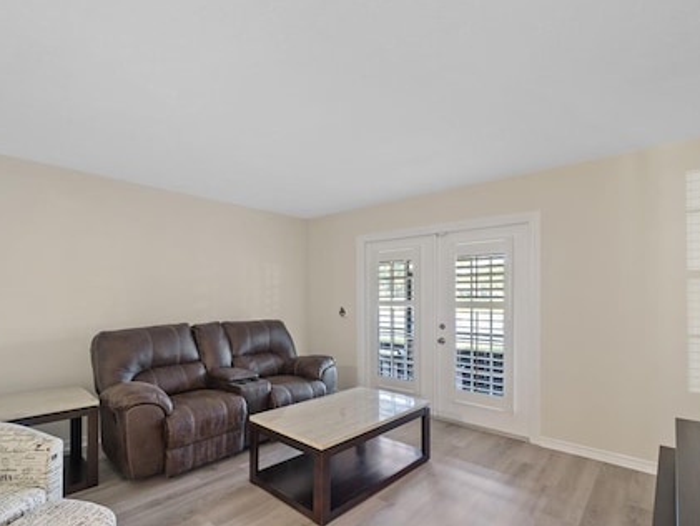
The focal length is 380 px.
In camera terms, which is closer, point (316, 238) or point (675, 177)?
point (675, 177)

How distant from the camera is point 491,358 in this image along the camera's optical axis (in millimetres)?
3732

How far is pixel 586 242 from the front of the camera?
11.0 ft

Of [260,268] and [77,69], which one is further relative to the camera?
[260,268]

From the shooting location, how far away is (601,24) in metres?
1.70

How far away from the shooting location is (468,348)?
3889mm

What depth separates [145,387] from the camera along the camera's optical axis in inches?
97.8

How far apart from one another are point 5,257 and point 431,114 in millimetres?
3220

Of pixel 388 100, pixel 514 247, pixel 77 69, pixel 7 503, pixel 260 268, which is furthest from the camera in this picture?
pixel 260 268

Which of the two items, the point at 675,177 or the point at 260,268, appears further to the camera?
the point at 260,268

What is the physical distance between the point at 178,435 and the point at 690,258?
3.74m

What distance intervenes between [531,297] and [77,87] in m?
3.62

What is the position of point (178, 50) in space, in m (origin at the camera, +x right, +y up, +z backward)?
(-0.76, 0.91, -1.63)

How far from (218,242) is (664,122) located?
377 cm

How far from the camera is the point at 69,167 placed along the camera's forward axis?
295cm

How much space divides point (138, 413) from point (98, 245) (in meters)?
1.66

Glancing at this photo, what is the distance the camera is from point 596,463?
3.06m

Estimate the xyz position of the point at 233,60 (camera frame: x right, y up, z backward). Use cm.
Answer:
(-54, 90, -173)

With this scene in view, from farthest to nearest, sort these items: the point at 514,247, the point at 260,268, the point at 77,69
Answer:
the point at 260,268 > the point at 514,247 > the point at 77,69

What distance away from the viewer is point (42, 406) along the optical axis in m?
2.16

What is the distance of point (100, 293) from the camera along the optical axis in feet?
10.1

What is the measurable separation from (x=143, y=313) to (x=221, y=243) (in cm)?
120

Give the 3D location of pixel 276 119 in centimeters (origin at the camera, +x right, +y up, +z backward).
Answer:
(-47, 86, -233)
